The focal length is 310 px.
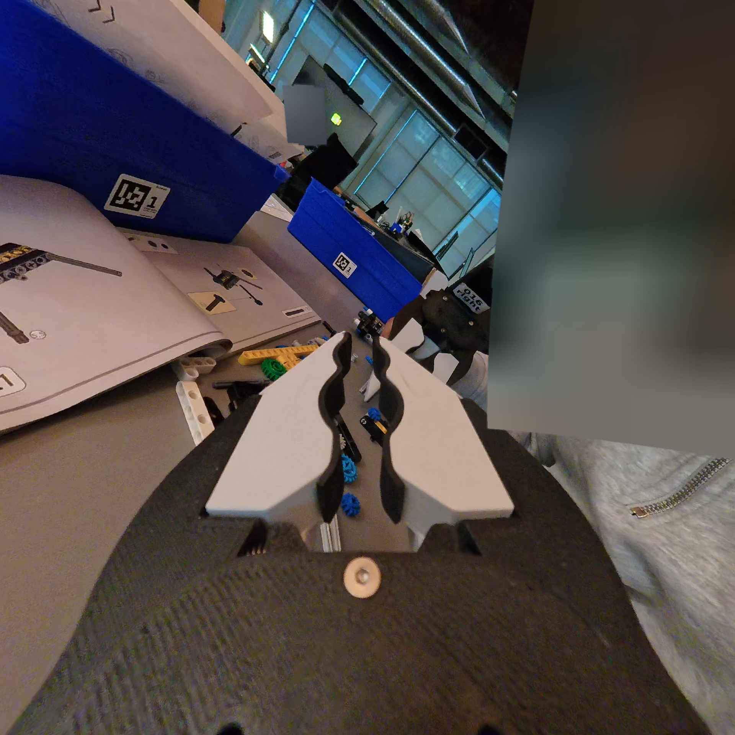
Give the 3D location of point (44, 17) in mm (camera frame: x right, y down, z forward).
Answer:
(-130, -141, 124)

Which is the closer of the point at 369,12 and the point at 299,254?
the point at 299,254

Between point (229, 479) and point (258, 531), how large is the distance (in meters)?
0.015

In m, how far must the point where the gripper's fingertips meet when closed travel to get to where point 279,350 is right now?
0.129

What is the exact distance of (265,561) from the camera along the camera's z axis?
0.170 ft

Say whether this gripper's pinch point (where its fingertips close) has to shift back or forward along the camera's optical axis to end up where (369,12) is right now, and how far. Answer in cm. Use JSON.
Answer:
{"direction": "forward", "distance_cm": 438.9}

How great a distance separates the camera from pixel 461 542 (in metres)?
0.062

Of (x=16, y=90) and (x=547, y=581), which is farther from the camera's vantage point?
(x=16, y=90)

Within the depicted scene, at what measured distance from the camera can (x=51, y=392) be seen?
0.119 meters

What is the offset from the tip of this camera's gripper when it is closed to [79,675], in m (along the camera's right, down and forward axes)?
(-0.041, 0.058, -0.109)

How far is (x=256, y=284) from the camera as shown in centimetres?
32.5

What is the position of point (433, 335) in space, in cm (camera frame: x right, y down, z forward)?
(7.2, -3.5, 33.4)

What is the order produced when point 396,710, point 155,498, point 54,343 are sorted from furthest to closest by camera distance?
point 54,343 > point 155,498 > point 396,710

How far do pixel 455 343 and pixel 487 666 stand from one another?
303mm

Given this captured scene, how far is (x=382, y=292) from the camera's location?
0.586m

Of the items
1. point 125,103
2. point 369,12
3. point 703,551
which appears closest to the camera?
point 125,103

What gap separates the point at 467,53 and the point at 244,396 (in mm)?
5317

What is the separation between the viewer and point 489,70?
145.52 inches

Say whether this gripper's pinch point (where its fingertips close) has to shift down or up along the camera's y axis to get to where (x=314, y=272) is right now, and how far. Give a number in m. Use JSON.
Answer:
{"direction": "up", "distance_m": 0.147}

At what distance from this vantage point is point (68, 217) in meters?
0.167

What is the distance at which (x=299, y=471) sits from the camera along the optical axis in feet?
0.235

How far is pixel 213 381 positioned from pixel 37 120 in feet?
0.494

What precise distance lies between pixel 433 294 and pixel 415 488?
0.296 metres

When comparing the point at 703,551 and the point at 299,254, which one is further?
the point at 299,254

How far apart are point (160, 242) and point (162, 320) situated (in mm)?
131

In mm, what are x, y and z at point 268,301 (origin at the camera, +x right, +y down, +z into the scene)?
(-101, -68, 316)

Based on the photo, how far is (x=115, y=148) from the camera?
186mm
